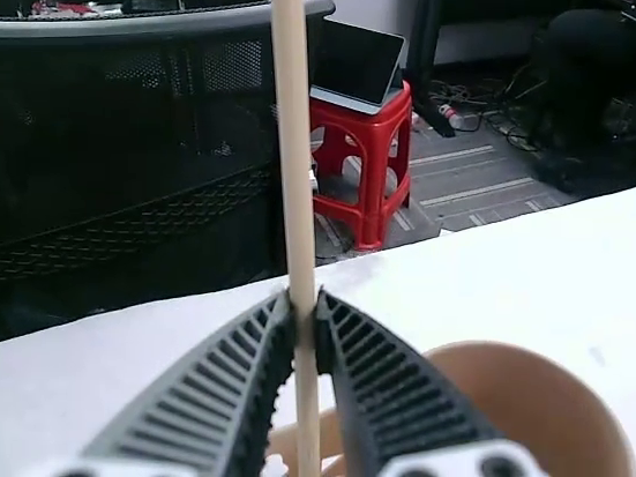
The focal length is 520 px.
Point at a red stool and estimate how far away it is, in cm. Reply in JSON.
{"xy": [371, 133], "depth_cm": 129.0}
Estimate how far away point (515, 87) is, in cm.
208.4
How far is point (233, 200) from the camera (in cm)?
71.0
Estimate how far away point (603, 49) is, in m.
1.539
